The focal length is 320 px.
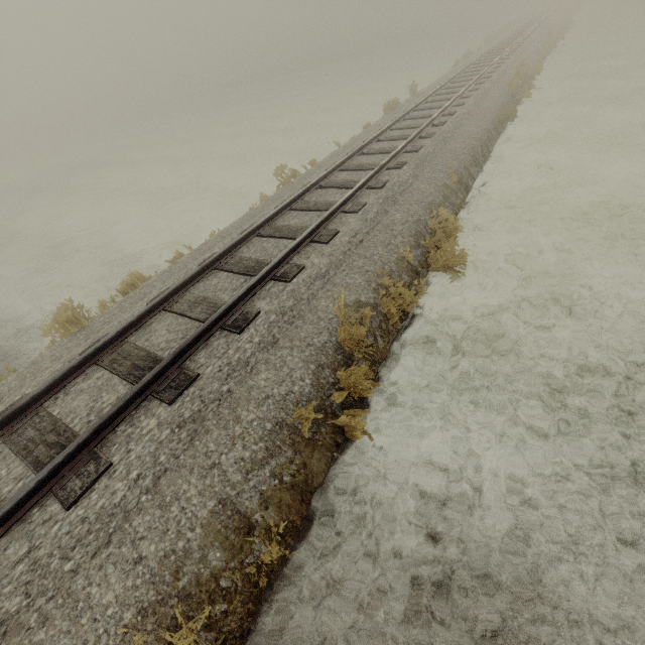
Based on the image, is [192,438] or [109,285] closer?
[192,438]

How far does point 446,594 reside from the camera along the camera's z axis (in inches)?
118

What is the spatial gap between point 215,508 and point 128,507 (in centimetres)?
97

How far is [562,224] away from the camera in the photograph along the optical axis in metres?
7.62

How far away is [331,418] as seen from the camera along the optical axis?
4195 mm

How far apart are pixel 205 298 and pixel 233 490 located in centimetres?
355

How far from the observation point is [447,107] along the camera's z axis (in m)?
13.1

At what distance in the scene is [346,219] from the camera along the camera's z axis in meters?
7.41

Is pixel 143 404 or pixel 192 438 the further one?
pixel 143 404

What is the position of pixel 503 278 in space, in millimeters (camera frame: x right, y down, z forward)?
(3622, -878, 6457)

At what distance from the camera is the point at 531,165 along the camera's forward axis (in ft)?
35.1

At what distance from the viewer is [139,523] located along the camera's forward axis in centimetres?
333

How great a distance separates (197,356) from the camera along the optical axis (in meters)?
4.87

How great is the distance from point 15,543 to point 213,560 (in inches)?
81.7

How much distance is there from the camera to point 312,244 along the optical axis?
681cm

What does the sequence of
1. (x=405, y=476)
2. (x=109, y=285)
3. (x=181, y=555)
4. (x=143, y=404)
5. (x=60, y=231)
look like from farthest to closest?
(x=60, y=231) → (x=109, y=285) → (x=143, y=404) → (x=405, y=476) → (x=181, y=555)

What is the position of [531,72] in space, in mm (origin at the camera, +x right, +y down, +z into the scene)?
(11115, -13311, 17141)

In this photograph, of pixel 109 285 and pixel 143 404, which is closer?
pixel 143 404

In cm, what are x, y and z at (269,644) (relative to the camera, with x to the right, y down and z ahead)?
(-48, 293, 293)

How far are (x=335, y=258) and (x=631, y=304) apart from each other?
505cm

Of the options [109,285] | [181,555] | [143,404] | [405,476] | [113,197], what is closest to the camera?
[181,555]

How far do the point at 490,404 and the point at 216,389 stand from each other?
374 cm
